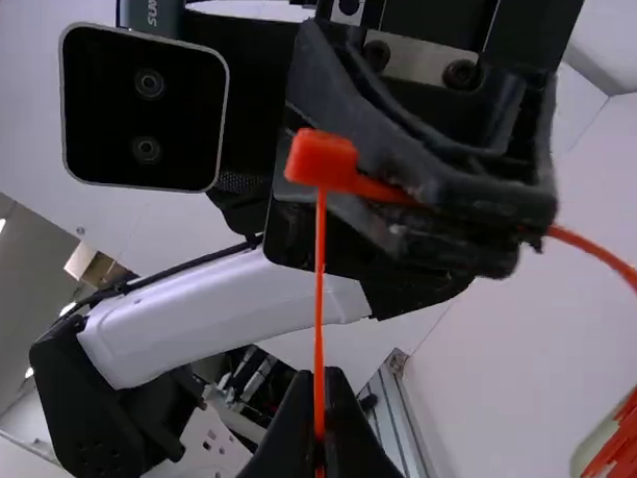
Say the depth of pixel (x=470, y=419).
~0.579 m

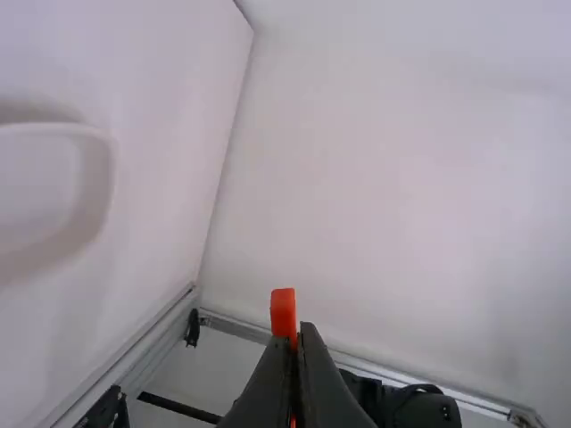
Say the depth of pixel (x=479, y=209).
~0.886 m

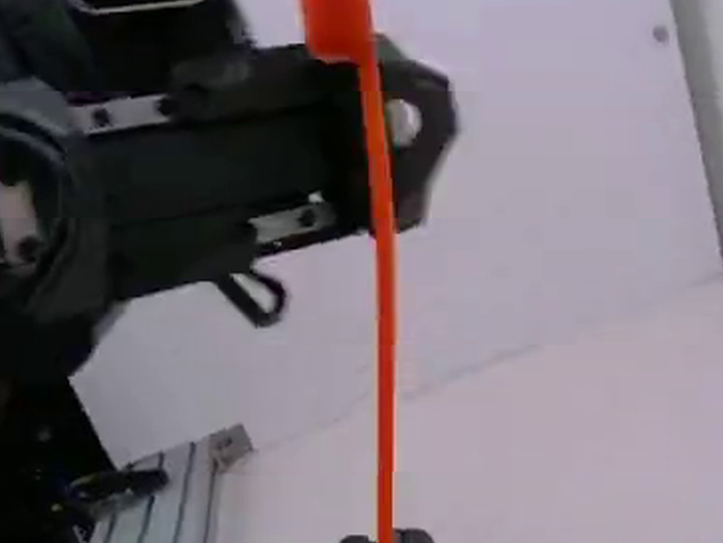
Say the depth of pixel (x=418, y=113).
~0.207 m

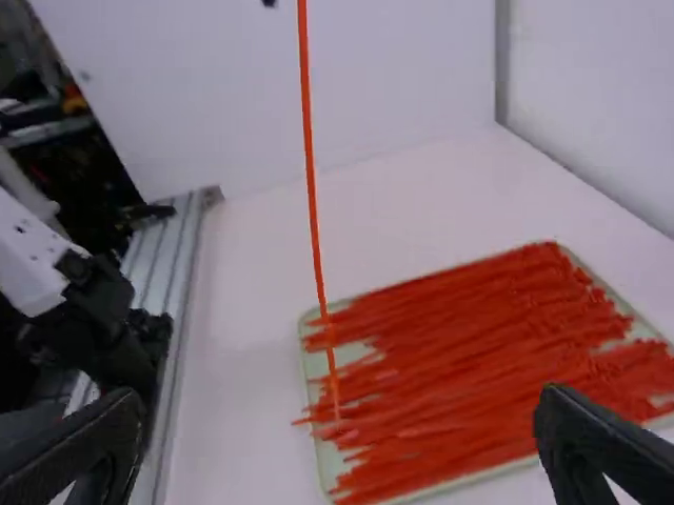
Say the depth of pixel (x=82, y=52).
~0.692 m

